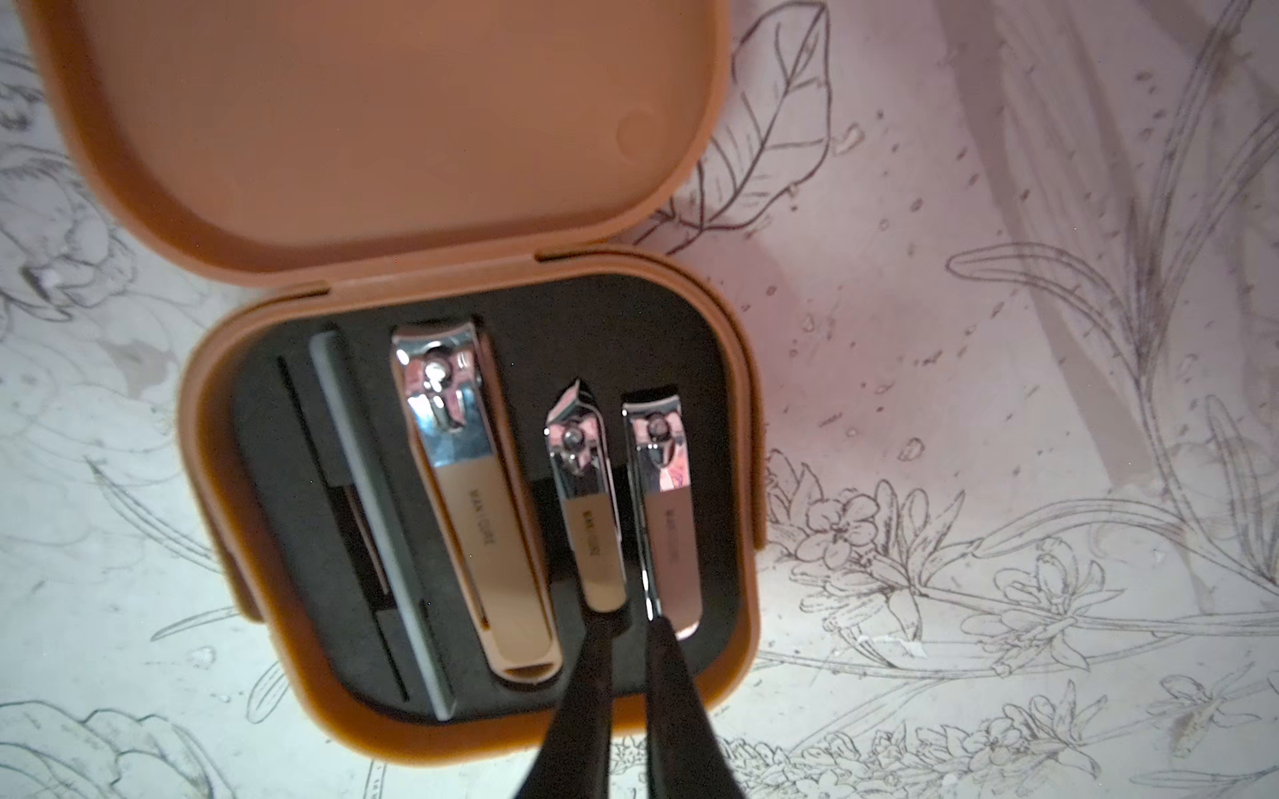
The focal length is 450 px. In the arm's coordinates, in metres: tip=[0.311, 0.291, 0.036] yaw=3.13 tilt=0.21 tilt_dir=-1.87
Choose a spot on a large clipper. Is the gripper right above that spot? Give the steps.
Large clipper: pixel (470, 497)
Where the gripper would land: (629, 605)
Offset right in the picture ≈ -0.032 m
Offset up in the picture ≈ 0.031 m
Picture right, in the arm's axes = (cos(yaw), sin(yaw)) = (cos(3.13), sin(3.13)) = (-1.000, 0.012)
Picture up, in the arm's axes = (-sin(yaw), cos(yaw)) = (-0.012, -1.000)
Move = offset right × picture right + offset up × picture up = -0.032 × (-1.000, 0.012) + 0.031 × (-0.012, -1.000) = (0.032, -0.031) m
New position = tip + move = (0.311, 0.291) + (0.032, -0.031) = (0.343, 0.260) m
Distance to move = √(0.032² + (-0.031)²) = 0.045 m
Lined up (within 0.02 m)? 0.045 ≥ 0.02, so no
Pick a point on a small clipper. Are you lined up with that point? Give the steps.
Small clipper: pixel (669, 513)
Where the gripper would land: (629, 605)
Offset right in the picture ≈ 0.008 m
Offset up in the picture ≈ 0.025 m
Picture right, in the arm's axes = (cos(yaw), sin(yaw)) = (cos(3.13), sin(3.13)) = (-1.000, 0.012)
Picture up, in the arm's axes = (-sin(yaw), cos(yaw)) = (-0.012, -1.000)
Move = offset right × picture right + offset up × picture up = 0.008 × (-1.000, 0.012) + 0.025 × (-0.012, -1.000) = (-0.008, -0.025) m
New position = tip + move = (0.311, 0.291) + (-0.008, -0.025) = (0.303, 0.266) m
Distance to move = √((-0.008)² + (-0.025)²) = 0.026 m
Lined up (within 0.02 m)? 0.026 ≥ 0.02, so no
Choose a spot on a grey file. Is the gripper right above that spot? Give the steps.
Grey file: pixel (366, 497)
Where the gripper would land: (629, 605)
Offset right in the picture ≈ -0.054 m
Offset up in the picture ≈ 0.029 m
Picture right, in the arm's axes = (cos(yaw), sin(yaw)) = (cos(3.13), sin(3.13)) = (-1.000, 0.012)
Picture up, in the arm's axes = (-sin(yaw), cos(yaw)) = (-0.012, -1.000)
Move = offset right × picture right + offset up × picture up = -0.054 × (-1.000, 0.012) + 0.029 × (-0.012, -1.000) = (0.054, -0.030) m
New position = tip + move = (0.311, 0.291) + (0.054, -0.030) = (0.365, 0.261) m
Distance to move = √(0.054² + (-0.030)²) = 0.062 m
Lined up (within 0.02 m)? 0.062 ≥ 0.02, so no
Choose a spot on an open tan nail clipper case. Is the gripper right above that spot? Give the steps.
Open tan nail clipper case: pixel (207, 450)
Where the gripper would land: (629, 605)
Offset right in the picture ≈ -0.080 m
Offset up in the picture ≈ 0.041 m
Picture right, in the arm's axes = (cos(yaw), sin(yaw)) = (cos(3.13), sin(3.13)) = (-1.000, 0.012)
Picture up, in the arm's axes = (-sin(yaw), cos(yaw)) = (-0.012, -1.000)
Move = offset right × picture right + offset up × picture up = -0.080 × (-1.000, 0.012) + 0.041 × (-0.012, -1.000) = (0.080, -0.042) m
New position = tip + move = (0.311, 0.291) + (0.080, -0.042) = (0.391, 0.249) m
Distance to move = √(0.080² + (-0.042)²) = 0.090 m
Lined up (within 0.02 m)? 0.090 ≥ 0.02, so no
